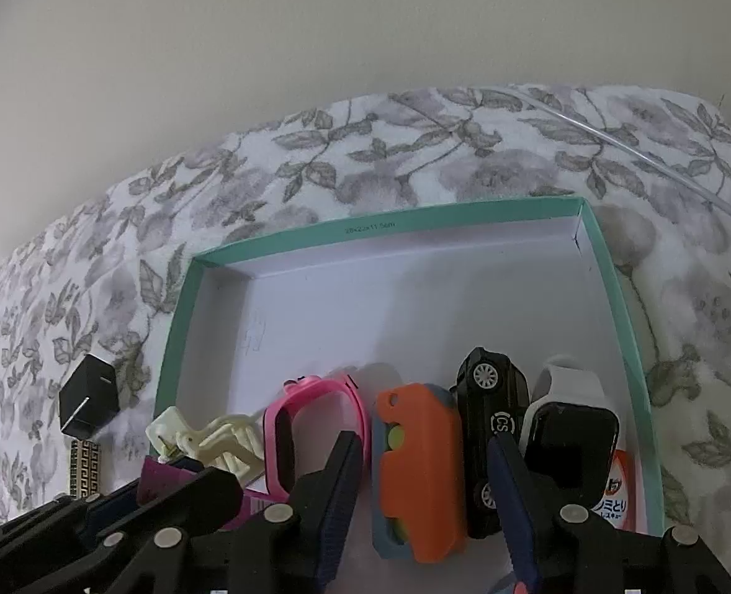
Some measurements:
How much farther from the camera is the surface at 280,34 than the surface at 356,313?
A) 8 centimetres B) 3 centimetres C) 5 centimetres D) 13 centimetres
A) 8 centimetres

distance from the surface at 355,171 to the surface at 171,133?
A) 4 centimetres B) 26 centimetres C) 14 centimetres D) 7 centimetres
B) 26 centimetres

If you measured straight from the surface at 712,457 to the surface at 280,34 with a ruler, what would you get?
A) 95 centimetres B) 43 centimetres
B) 43 centimetres

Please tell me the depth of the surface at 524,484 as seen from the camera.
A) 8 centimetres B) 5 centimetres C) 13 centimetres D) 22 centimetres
A) 8 centimetres

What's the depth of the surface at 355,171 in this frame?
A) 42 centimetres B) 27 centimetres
B) 27 centimetres

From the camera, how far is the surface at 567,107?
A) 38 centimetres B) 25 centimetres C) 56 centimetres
B) 25 centimetres

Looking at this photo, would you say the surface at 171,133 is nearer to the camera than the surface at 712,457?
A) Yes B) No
B) No

